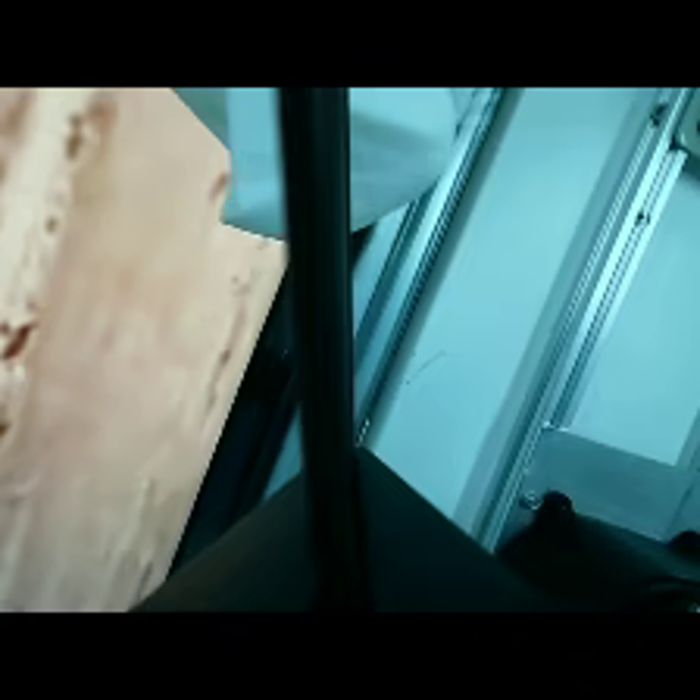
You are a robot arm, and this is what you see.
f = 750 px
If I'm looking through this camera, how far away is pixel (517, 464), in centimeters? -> approx. 39.3 cm
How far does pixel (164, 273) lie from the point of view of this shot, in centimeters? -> approx. 32.7 cm
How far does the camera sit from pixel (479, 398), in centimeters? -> approx. 38.9 cm
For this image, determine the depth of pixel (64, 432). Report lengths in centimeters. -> approx. 32.6 cm
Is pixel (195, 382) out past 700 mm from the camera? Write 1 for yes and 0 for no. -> 0
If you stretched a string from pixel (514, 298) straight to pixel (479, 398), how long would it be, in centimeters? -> approx. 5.4 cm
